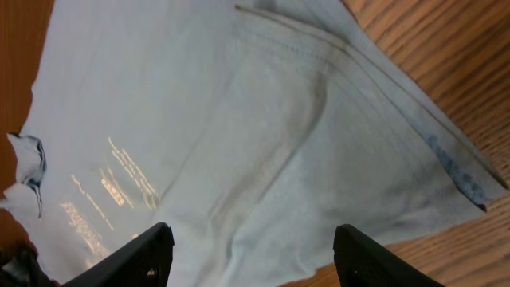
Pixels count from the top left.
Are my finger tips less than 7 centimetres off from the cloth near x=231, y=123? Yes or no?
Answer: No
